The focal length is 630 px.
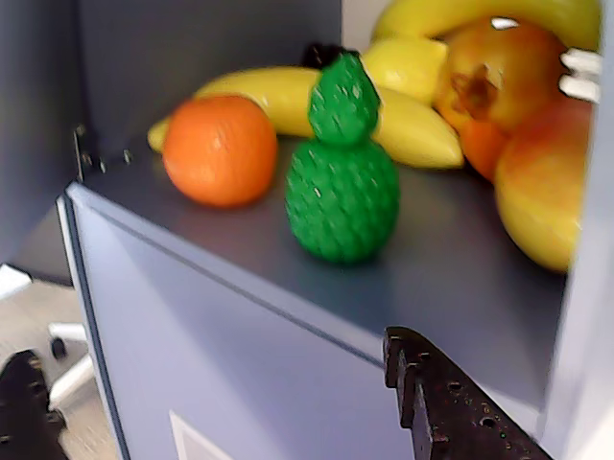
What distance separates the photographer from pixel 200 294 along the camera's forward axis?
0.263 m

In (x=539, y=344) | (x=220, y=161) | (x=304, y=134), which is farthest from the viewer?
(x=304, y=134)

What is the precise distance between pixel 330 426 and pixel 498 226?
102 mm

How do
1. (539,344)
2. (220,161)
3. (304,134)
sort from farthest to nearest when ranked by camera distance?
(304,134), (220,161), (539,344)

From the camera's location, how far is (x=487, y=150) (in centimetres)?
27.6

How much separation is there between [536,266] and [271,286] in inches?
3.71

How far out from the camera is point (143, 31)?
0.330 metres

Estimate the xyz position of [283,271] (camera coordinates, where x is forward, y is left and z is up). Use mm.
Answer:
(226, 16, -16)

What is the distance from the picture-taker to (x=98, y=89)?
1.050 ft

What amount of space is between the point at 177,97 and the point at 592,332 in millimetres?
287

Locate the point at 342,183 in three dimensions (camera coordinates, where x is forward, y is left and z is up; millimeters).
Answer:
(205, -5, 14)

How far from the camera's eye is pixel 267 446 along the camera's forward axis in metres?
0.278

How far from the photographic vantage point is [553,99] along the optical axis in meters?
0.284

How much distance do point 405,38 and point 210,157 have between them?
15.5cm

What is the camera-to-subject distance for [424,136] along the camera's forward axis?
11.56 inches

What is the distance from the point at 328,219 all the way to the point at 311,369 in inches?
2.20

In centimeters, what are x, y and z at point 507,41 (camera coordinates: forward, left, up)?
(28.2, -8.2, 8.5)

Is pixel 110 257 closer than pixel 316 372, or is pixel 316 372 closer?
pixel 316 372

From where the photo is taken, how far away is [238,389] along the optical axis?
0.275 m

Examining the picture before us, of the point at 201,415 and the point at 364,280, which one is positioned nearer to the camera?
the point at 364,280

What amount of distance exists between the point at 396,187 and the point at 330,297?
0.144 ft

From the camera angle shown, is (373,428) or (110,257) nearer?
(373,428)

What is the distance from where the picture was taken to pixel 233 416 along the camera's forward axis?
292 mm
